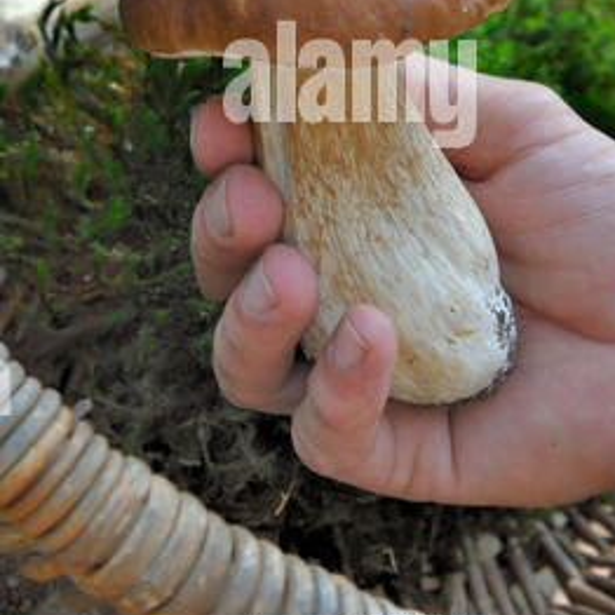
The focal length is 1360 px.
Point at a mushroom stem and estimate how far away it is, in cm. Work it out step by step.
Pixel: (388, 233)
Edge pixels: (280, 66), (484, 388)
Size in pixels = sqrt((484 - 280)**2 + (388 - 66)**2) = 381 px
Actual size ~ 10.2 cm
Depth = focal length * actual size / size in pixels = 1360 * 10.2 / 381 = 36.4 cm
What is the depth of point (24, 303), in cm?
43.4
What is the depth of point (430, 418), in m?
0.399
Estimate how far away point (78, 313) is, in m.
0.432
